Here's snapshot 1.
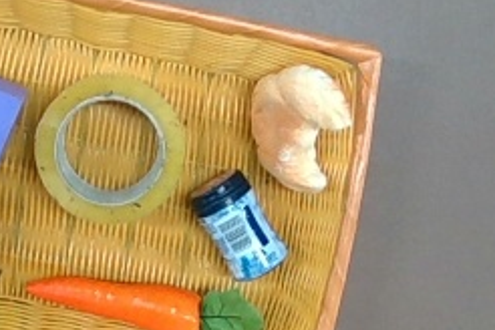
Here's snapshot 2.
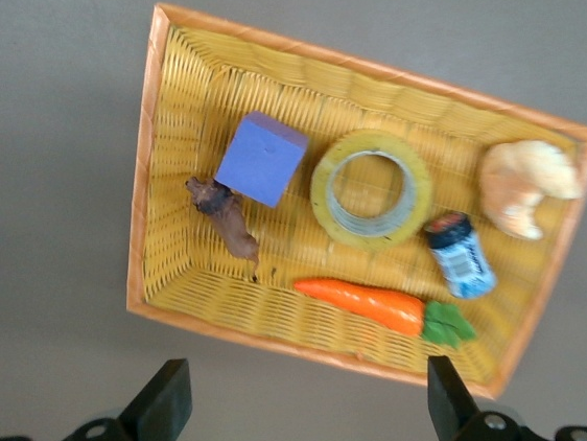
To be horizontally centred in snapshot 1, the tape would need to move right.
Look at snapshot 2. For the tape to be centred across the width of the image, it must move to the left.
